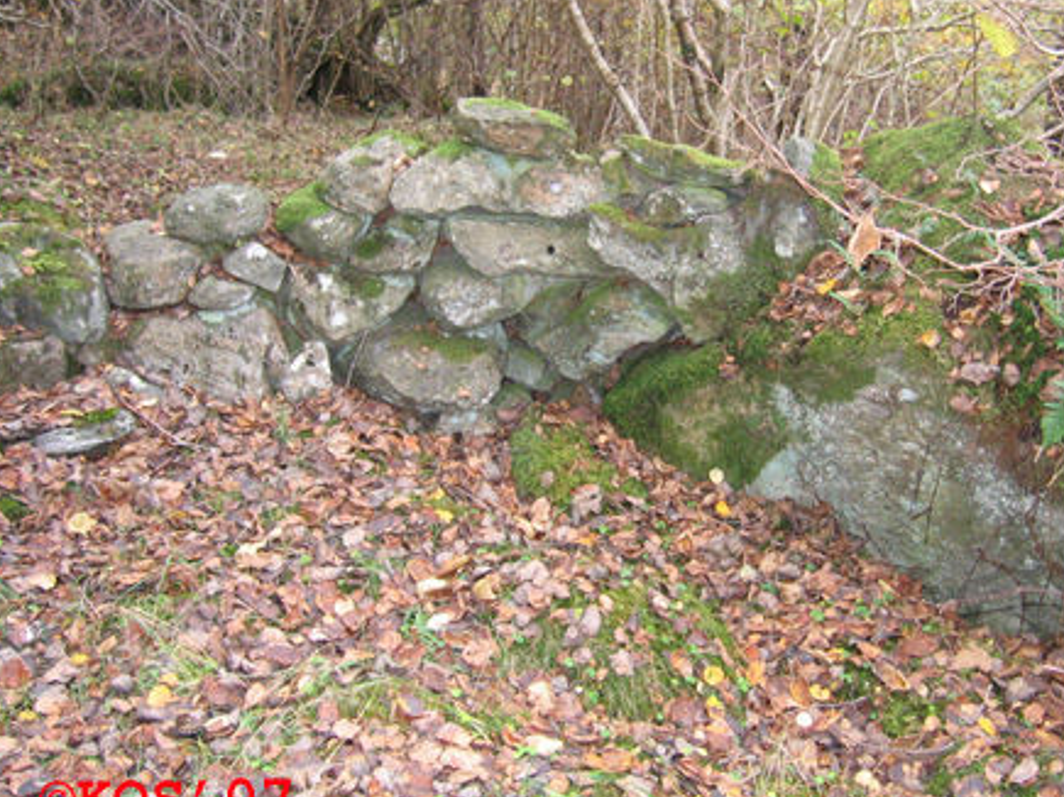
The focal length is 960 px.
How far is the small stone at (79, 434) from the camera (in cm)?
370.5
